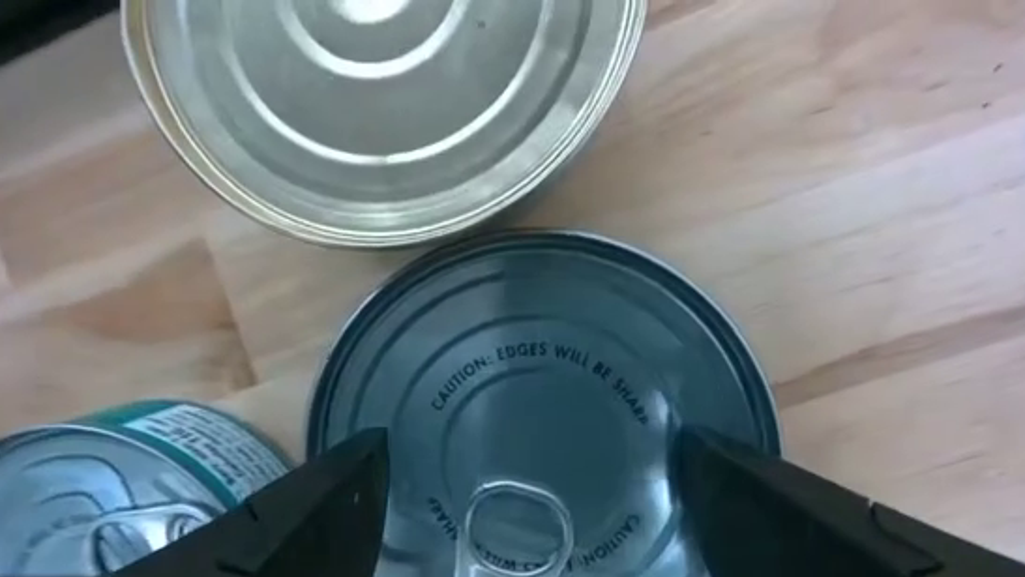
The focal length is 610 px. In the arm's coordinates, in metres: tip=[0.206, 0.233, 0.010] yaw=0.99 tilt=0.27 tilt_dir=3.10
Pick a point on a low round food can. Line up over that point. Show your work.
Low round food can: pixel (81, 493)
Where the gripper would land: (541, 449)
Error right in the picture ≈ -0.088 m
Error up in the picture ≈ -0.010 m
Picture right, in the arm's axes = (cos(yaw), sin(yaw)) = (cos(0.99), sin(0.99)) = (0.549, 0.836)
Picture up, in the arm's axes = (-sin(yaw), cos(yaw)) = (-0.836, 0.549)
Move = error right × picture right + error up × picture up = -0.088 × (0.549, 0.836) + (-0.010) × (-0.836, 0.549) = (-0.040, -0.079) m
Goal = tip + move = (0.206, 0.233) + (-0.040, -0.079) = (0.166, 0.154) m
Distance to move = √((-0.040)² + (-0.079)²) = 0.089 m
Lined up before the move (within 0.02 m)? 0.089 ≥ 0.02, so no
